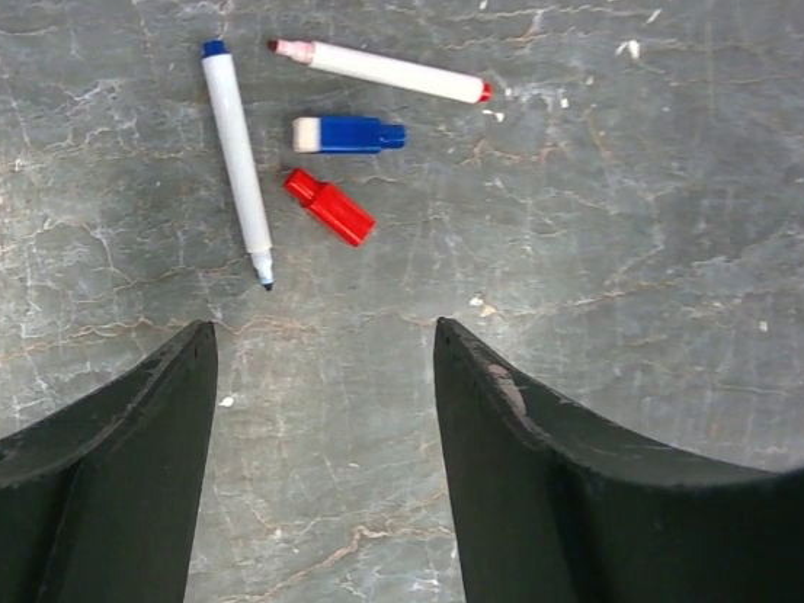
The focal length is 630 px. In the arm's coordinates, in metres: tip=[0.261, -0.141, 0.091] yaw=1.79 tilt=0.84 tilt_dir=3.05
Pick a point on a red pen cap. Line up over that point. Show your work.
Red pen cap: at (316, 193)
Going straight down, the gripper lands at: (253, 290)
Offset right in the picture ≈ 0.021 m
Offset up in the picture ≈ 0.033 m
Picture right, in the arm's axes = (cos(yaw), sin(yaw)) = (cos(1.79), sin(1.79)) = (-0.217, 0.976)
Picture up, in the arm's axes = (-sin(yaw), cos(yaw)) = (-0.976, -0.217)
Move = offset right · picture right + offset up · picture up = 0.021 · (-0.217, 0.976) + 0.033 · (-0.976, -0.217) = (-0.037, 0.013) m
New position = tip + move = (0.261, -0.141) + (-0.037, 0.013) = (0.224, -0.128) m
Distance to move = √((-0.037)² + 0.013²) = 0.039 m
Lined up before the move (within 0.02 m)? 0.039 ≥ 0.02, so no
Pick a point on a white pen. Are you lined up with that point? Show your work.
White pen: at (217, 60)
Going straight down, the gripper lands at: (253, 290)
Offset right in the picture ≈ -0.013 m
Offset up in the picture ≈ 0.077 m
Picture right, in the arm's axes = (cos(yaw), sin(yaw)) = (cos(1.79), sin(1.79)) = (-0.217, 0.976)
Picture up, in the arm's axes = (-sin(yaw), cos(yaw)) = (-0.976, -0.217)
Move = offset right · picture right + offset up · picture up = -0.013 · (-0.217, 0.976) + 0.077 · (-0.976, -0.217) = (-0.072, -0.029) m
New position = tip + move = (0.261, -0.141) + (-0.072, -0.029) = (0.189, -0.170) m
Distance to move = √((-0.072)² + (-0.029)²) = 0.078 m
Lined up (within 0.02 m)? 0.078 ≥ 0.02, so no
